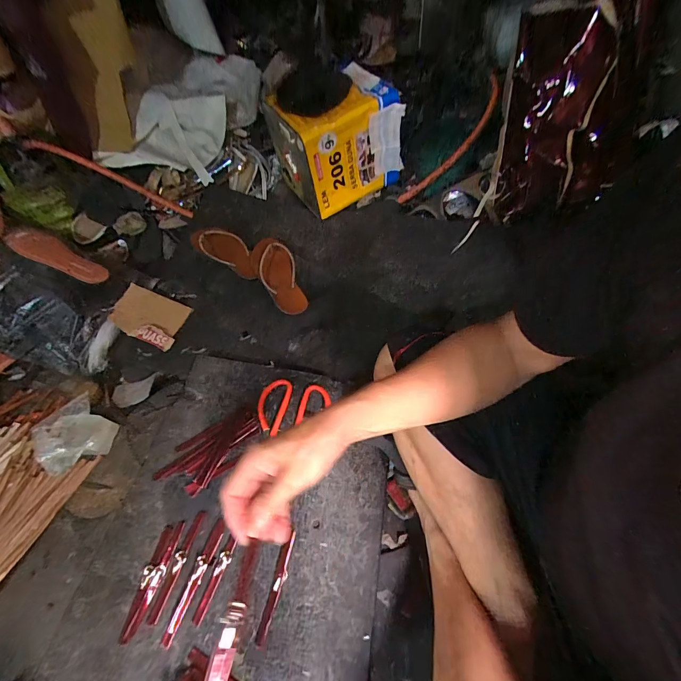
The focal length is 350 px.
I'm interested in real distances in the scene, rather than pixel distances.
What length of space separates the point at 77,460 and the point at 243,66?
42.10 inches

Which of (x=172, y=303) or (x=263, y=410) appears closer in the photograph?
(x=263, y=410)

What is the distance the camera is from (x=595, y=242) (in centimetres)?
82.1

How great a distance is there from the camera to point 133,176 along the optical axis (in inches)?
38.50

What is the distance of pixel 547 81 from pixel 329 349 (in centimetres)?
89.8

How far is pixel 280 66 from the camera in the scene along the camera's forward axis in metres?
1.115

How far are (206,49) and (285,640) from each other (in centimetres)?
137.9

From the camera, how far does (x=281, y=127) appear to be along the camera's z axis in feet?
2.525

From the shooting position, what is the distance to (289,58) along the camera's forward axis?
1026 mm

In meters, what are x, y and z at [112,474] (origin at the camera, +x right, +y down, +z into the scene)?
(-0.405, 0.239, 0.614)

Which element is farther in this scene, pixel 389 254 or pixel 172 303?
pixel 389 254

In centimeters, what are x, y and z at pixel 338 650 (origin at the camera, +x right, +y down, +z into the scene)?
(-0.3, 39.6, 44.2)

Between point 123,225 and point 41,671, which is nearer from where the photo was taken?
point 41,671

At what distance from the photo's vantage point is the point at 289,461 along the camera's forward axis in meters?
0.326

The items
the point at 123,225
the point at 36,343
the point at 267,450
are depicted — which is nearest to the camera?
the point at 267,450

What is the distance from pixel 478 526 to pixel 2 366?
1001mm

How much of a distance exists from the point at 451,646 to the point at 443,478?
6.78 inches

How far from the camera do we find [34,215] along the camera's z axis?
33.97 inches

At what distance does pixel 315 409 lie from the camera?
24.81 inches

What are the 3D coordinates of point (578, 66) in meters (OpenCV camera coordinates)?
(0.631, -0.725, 0.916)

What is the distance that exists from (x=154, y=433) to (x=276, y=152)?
2.618ft

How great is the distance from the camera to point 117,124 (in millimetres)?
942

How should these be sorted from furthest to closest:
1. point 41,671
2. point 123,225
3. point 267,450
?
point 123,225
point 41,671
point 267,450
